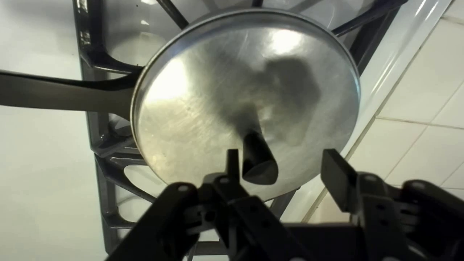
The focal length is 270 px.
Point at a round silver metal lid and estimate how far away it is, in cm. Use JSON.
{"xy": [227, 103], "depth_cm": 16.6}
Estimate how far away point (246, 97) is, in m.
0.164
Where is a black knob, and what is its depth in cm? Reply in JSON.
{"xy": [259, 159], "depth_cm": 15.7}
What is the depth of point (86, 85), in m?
0.167
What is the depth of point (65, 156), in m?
0.302
